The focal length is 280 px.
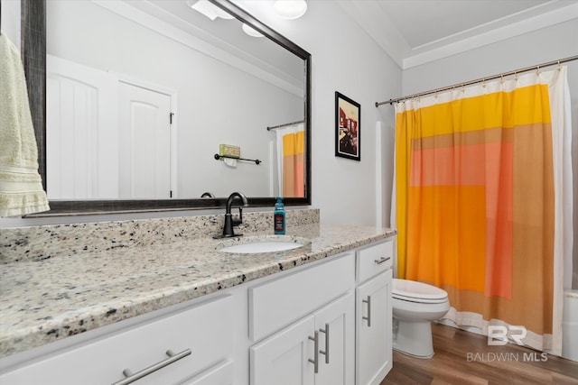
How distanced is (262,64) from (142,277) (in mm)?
1306

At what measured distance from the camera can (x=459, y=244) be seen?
2221mm

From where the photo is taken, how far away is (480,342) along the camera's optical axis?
2.03m

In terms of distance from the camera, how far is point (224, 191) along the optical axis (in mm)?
1324

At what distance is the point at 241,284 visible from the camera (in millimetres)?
695

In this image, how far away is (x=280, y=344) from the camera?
0.80 meters

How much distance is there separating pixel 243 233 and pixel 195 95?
669 mm

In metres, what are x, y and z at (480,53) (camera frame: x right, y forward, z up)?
(1.81, 2.61, 1.32)

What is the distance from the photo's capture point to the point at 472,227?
2.16m

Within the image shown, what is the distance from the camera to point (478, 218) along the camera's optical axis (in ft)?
7.04

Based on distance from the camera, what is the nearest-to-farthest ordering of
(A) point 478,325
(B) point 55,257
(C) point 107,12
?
(B) point 55,257 → (C) point 107,12 → (A) point 478,325

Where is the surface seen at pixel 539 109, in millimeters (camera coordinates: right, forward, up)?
(1734, 1907, 575)

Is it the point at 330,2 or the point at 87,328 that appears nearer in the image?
the point at 87,328

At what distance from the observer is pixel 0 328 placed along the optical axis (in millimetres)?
375

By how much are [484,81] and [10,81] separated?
270 centimetres

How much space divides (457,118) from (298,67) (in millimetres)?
1427

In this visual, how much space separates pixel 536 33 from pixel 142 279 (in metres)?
3.36

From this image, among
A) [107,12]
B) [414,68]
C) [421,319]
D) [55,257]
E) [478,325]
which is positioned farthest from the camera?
[414,68]

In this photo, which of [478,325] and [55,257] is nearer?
[55,257]

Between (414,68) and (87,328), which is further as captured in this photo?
(414,68)

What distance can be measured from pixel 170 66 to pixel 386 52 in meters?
2.33

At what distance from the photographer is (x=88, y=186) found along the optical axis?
91 cm

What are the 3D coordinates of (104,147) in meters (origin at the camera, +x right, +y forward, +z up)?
(-0.64, 0.95, 0.16)
